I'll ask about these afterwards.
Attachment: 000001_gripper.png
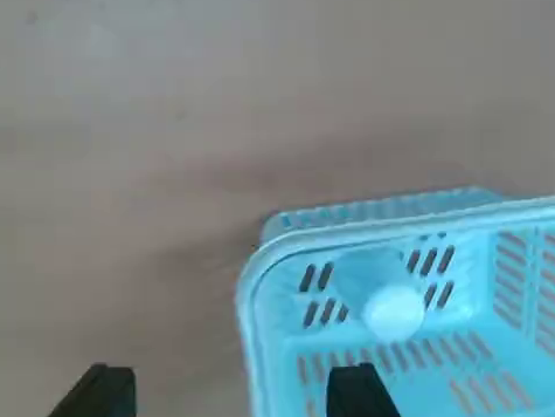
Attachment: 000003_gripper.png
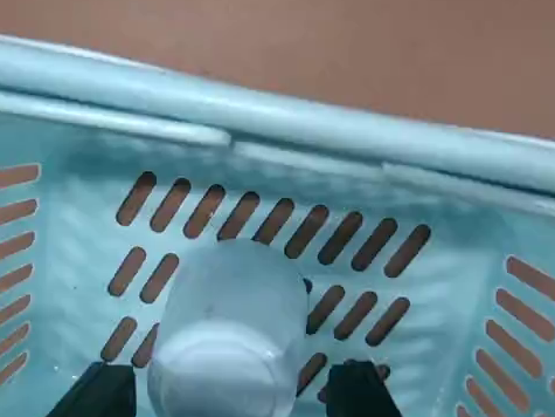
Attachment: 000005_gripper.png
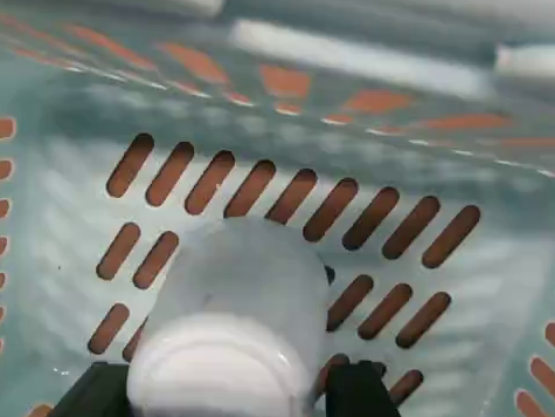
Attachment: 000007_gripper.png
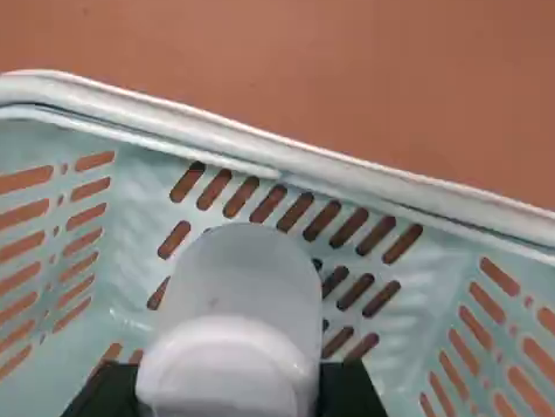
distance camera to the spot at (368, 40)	10.6 inches
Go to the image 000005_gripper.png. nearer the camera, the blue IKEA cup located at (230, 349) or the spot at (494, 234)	the blue IKEA cup located at (230, 349)
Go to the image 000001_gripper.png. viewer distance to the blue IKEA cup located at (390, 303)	15.3 inches
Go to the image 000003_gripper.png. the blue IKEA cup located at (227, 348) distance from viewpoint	6.3 inches
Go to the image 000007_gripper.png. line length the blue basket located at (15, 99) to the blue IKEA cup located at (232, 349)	4.0 inches
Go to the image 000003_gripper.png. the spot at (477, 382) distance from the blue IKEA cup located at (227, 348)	5.7 inches
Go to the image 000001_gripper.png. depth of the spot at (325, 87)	16.5 inches
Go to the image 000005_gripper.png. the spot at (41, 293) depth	8.4 inches
